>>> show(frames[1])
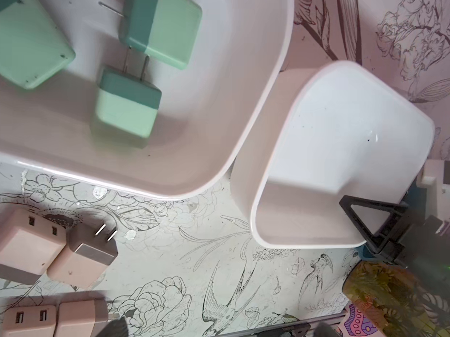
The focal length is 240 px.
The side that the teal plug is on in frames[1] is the left.
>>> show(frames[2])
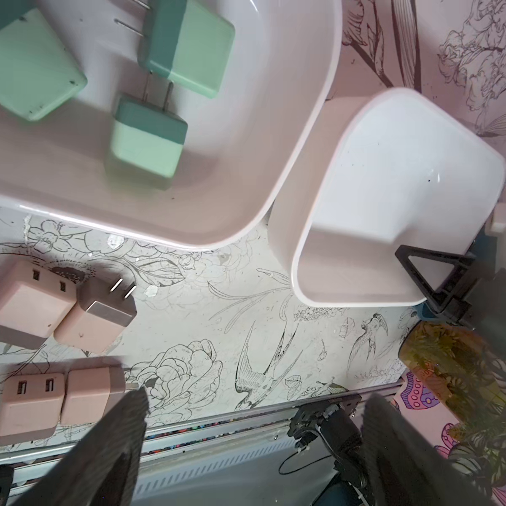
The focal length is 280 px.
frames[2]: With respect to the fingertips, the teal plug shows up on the left side of the frame.
